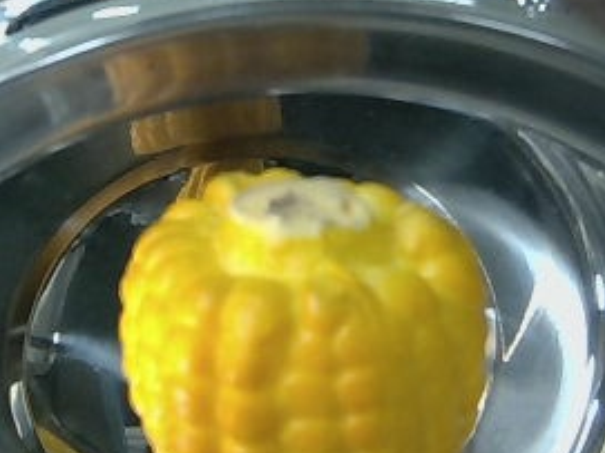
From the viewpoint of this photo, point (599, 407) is 27.6 cm away.
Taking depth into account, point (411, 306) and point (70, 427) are 17.2 cm apart.
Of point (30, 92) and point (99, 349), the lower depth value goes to point (30, 92).
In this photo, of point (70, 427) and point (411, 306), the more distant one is point (70, 427).
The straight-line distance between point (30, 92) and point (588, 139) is 9.3 cm.
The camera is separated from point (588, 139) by 17.6 cm.
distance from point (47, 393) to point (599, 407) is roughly 14.2 cm
